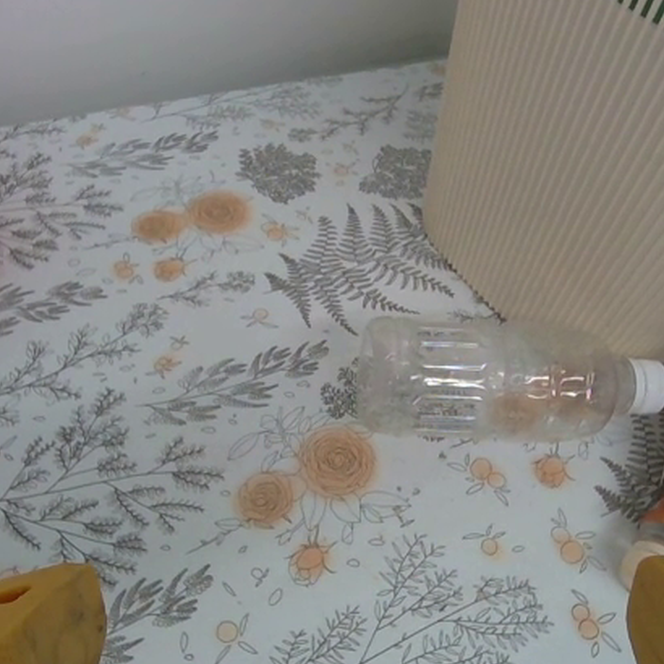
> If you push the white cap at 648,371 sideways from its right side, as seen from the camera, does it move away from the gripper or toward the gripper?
toward the gripper
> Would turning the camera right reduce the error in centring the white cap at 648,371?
yes
